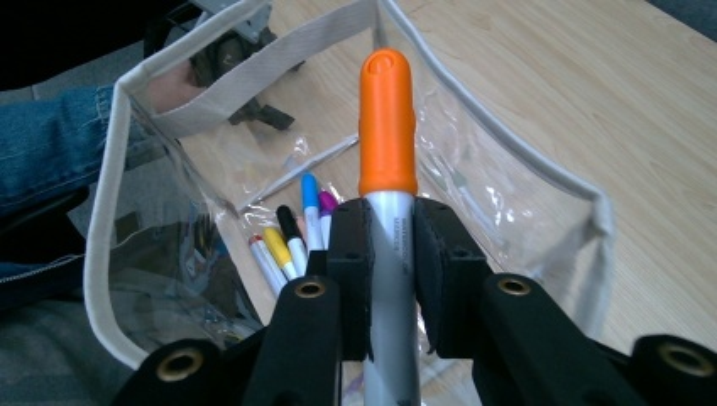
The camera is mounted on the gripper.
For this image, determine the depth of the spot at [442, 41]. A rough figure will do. 48 centimeters
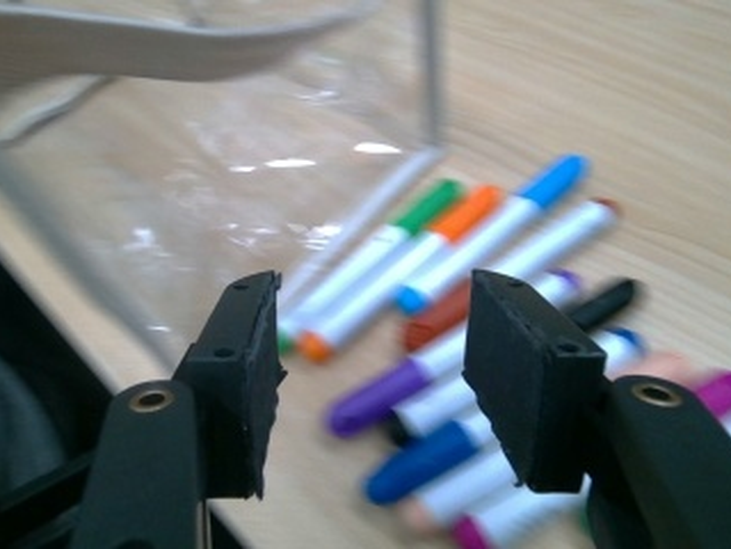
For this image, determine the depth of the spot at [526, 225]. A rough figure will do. 26 centimeters
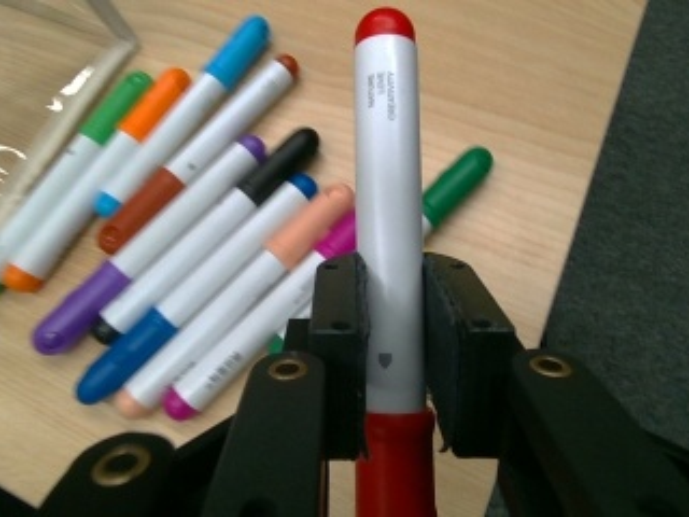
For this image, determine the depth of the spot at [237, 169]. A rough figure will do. 23 centimeters
